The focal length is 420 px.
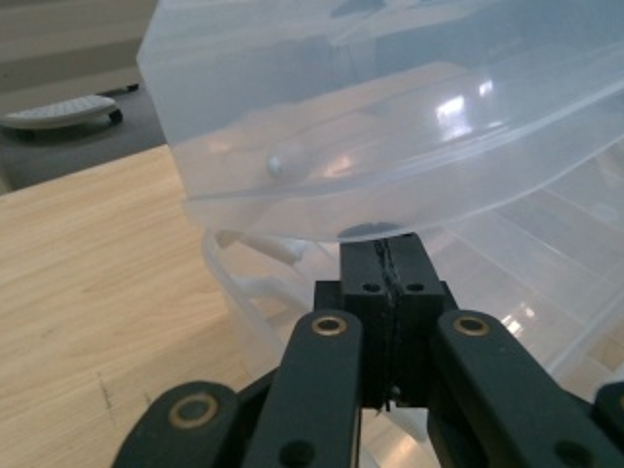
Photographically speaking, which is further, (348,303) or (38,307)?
(38,307)

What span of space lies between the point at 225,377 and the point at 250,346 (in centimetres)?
2.5

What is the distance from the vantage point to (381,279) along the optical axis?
85 millimetres

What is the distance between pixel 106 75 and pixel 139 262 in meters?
1.171

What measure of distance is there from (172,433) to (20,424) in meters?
0.270

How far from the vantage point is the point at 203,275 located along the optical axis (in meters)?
0.345

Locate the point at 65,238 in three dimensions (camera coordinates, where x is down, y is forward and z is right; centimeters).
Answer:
(0.4, 38.2, -21.7)

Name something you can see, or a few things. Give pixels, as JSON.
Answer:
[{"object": "raised lid", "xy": [426, 108]}]

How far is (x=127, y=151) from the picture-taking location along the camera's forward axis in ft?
5.416

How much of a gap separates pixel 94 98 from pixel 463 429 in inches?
78.86

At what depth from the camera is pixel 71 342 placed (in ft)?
0.985

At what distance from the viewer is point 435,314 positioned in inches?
3.13

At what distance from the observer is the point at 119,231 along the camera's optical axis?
0.388m

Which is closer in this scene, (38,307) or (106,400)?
(106,400)

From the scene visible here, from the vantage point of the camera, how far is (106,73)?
4.256 ft

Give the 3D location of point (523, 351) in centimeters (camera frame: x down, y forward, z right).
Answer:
(1.8, 6.4, 3.3)

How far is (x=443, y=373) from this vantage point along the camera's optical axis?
2.75 inches

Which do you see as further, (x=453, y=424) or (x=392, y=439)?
(x=392, y=439)
